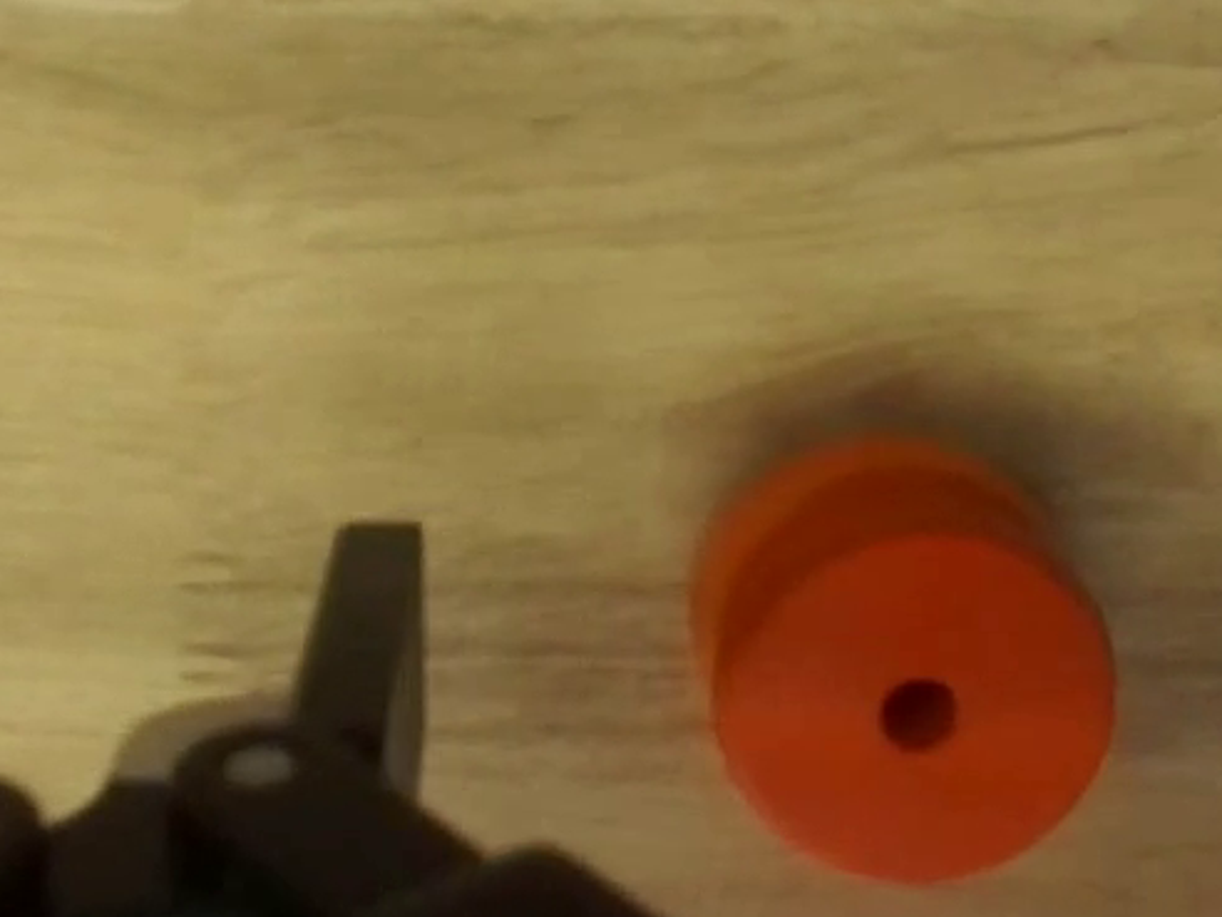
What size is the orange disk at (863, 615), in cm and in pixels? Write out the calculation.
True size ≈ 4.2 cm
Edges: (768, 467), (1018, 856)
Size in the image = √((1018 − 768)² + (856 − 467)²) = 462 px
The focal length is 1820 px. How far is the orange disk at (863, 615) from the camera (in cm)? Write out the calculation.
Depth = focal length × true size / size in the image = 1820 × 4.2 / 462 = 16.5 cm
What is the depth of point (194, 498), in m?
0.179
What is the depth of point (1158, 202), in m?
0.172
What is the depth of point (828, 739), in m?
0.163
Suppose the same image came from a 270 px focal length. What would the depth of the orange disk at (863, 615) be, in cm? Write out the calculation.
Depth = focal length × true size / size in the image = 270 × 4.2 / 462 = 2.5 cm
